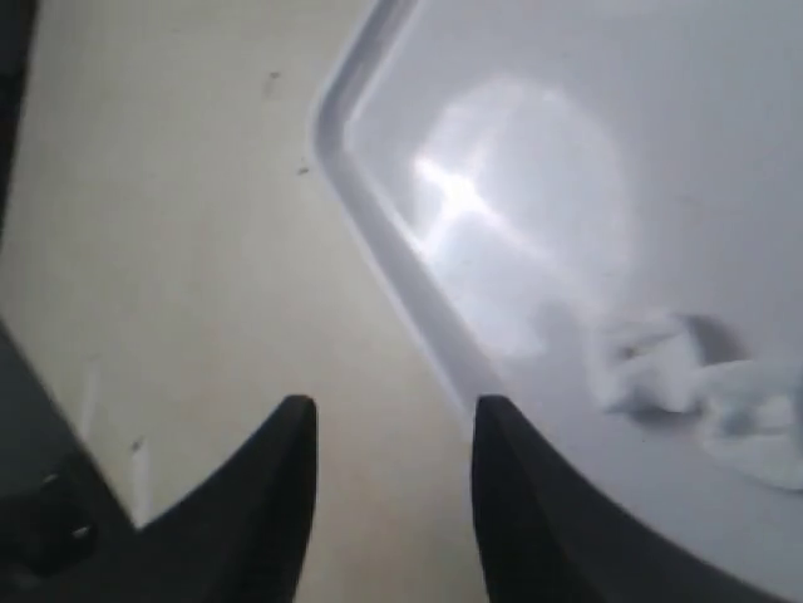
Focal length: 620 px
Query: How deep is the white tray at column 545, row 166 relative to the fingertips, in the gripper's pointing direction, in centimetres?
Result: approx. 9.9 centimetres
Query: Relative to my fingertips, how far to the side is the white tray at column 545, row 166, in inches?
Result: right: 1.9 inches
